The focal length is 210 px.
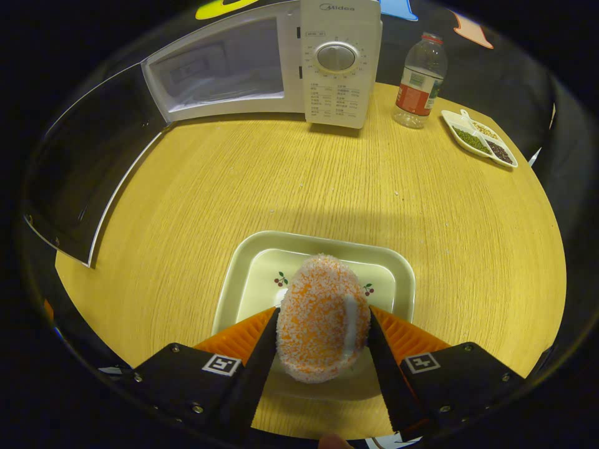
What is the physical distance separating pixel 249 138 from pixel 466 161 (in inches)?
12.68

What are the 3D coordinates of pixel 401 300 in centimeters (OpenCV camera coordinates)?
(8.1, 6.9, 13.4)

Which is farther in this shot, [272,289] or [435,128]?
[435,128]

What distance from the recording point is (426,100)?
7.49 inches

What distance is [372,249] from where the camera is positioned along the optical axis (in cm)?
15.0

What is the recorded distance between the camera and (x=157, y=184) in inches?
9.01

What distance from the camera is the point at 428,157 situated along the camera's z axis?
0.213 meters

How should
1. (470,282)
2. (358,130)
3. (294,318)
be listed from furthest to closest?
(358,130) > (470,282) > (294,318)

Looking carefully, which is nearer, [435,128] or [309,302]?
[309,302]

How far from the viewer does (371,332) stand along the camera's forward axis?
0.104 meters

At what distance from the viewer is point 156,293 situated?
15.5cm

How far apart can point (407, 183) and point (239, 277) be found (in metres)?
0.200

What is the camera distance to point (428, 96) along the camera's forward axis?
0.594 feet

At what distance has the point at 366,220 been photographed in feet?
0.577

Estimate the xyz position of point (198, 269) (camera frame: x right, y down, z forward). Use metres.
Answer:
(-0.095, 0.047, 0.166)

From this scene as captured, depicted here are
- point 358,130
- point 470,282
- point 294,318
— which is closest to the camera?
point 294,318

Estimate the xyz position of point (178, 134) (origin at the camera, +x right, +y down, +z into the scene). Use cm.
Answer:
(-23.7, -19.4, 29.2)

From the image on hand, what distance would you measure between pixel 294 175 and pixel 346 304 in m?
0.158

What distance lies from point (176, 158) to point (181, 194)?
0.096 m

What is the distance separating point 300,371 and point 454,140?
399mm

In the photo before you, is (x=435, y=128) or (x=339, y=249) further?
(x=435, y=128)

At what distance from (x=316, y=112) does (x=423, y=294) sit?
10.12 inches

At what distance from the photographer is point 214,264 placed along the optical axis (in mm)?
167
